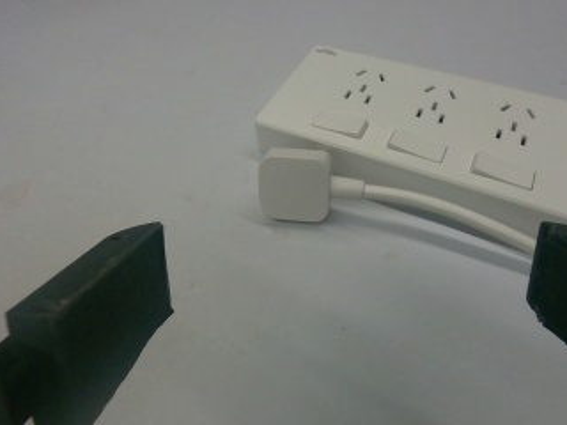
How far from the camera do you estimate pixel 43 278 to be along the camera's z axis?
20.8cm

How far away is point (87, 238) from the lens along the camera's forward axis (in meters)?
0.22

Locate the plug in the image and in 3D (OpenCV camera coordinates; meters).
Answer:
[293, 185], at (0.005, -0.014, 0.193)

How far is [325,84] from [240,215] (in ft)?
0.32

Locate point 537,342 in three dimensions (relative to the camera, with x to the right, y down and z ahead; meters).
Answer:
(0.110, 0.057, 0.159)

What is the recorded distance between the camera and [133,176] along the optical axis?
9.63 inches

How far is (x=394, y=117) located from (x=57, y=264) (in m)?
0.20

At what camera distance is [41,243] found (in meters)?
0.22

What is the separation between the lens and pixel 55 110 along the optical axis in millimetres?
293

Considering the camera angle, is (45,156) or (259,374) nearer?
(259,374)

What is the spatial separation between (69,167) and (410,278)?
22.0 centimetres

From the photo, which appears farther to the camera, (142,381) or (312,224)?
(312,224)

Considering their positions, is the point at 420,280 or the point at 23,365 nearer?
the point at 23,365

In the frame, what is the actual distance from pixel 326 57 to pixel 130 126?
0.14 metres

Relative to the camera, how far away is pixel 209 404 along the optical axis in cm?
16.2

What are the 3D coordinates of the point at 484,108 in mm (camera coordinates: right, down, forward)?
(114, -59, 210)

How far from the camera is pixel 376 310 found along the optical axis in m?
0.18

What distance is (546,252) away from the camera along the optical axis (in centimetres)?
8.2
